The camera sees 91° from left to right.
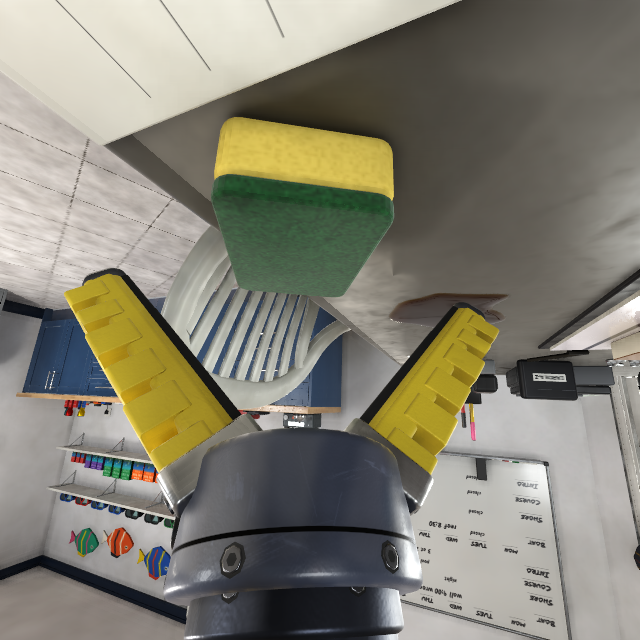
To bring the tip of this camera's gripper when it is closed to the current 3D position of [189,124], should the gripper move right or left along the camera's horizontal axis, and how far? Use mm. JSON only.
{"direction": "left", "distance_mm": 39}

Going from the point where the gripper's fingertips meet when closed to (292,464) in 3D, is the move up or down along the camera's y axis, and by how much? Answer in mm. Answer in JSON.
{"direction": "down", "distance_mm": 31}

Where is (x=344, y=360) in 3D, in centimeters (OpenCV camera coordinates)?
(19.6, 32.5, 248.8)

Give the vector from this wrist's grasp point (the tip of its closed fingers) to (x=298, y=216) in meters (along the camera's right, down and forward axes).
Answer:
(0.000, -0.031, -0.011)

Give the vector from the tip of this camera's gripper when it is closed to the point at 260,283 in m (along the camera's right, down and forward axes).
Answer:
(-0.026, -0.015, 0.054)

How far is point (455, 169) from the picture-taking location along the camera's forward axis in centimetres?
12.9

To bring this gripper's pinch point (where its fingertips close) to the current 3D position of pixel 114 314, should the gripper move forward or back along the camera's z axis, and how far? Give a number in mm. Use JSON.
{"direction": "back", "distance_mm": 32}

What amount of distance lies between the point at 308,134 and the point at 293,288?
0.087m

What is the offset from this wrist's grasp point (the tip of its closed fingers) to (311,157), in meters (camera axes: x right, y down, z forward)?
(0.005, -0.050, -0.015)

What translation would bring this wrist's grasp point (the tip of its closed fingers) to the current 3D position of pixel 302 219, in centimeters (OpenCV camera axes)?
(0.2, -3.1, -1.0)

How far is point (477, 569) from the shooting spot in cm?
184.0

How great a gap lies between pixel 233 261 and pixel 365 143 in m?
0.078

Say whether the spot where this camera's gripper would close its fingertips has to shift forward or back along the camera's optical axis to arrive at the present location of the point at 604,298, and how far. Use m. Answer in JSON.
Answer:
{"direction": "forward", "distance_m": 0.136}

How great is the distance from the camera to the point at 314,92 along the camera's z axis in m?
0.099

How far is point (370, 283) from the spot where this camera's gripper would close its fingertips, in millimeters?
144

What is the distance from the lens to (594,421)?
1789 millimetres

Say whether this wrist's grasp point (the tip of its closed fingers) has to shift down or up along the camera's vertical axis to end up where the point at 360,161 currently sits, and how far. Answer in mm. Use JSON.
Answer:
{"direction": "up", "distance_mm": 50}

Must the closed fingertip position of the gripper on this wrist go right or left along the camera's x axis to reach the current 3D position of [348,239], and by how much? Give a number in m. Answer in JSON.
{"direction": "right", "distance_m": 0.020}

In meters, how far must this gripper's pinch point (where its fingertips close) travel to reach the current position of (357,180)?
0.050

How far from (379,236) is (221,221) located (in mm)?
61
